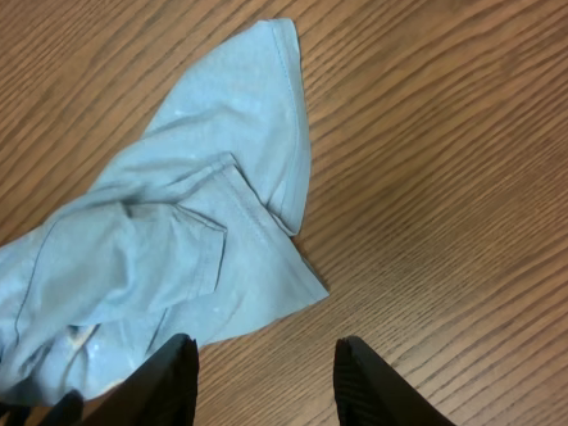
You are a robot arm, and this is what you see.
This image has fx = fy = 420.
<question>How far is point (x=257, y=286) to point (x=101, y=25)? Report lengths in metres. Tell me briefly.</question>
<answer>approx 0.20 meters</answer>
<question>Would point (x=3, y=344) be more than 0.36 meters from the camera in this shot? Answer yes or no.</question>
<answer>No</answer>
<question>How far is point (x=284, y=407) away from point (x=28, y=359)? Report lengths in metres. Tell me briefly.</question>
<answer>Around 0.17 meters, point to point.</answer>
<question>Depth to point (x=254, y=412), please. Report lengths in metres. Tell me briefly.</question>
<answer>Looks like 0.30 meters.</answer>
<question>Point (x=284, y=407) vs point (x=28, y=359), which is nearer the lens? Tell me briefly.</question>
<answer>Closer: point (x=28, y=359)</answer>
<question>In this image, is point (x=14, y=146) over 0.1 meters away from the camera? Answer yes or no.</question>
<answer>Yes</answer>
<question>I want to know how far point (x=101, y=25) is from the camera. Report lengths in metres. Tell me briefly.</question>
<answer>Depth: 0.26 meters.</answer>
